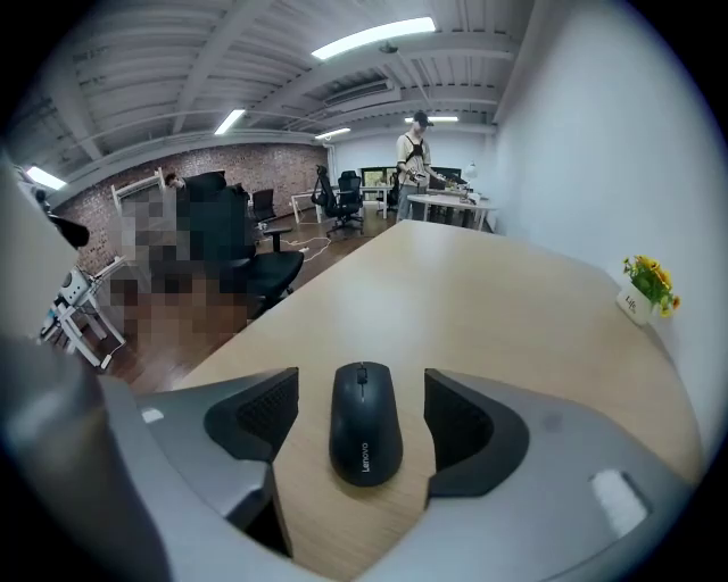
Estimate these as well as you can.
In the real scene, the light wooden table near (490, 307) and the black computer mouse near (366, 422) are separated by 268 millimeters, point to point.
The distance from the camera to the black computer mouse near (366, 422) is 116 millimeters.
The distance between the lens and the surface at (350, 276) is 361 millimeters.
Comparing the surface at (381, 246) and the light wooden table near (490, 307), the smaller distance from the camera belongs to the light wooden table near (490, 307).
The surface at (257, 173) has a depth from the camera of 3852 millimeters.
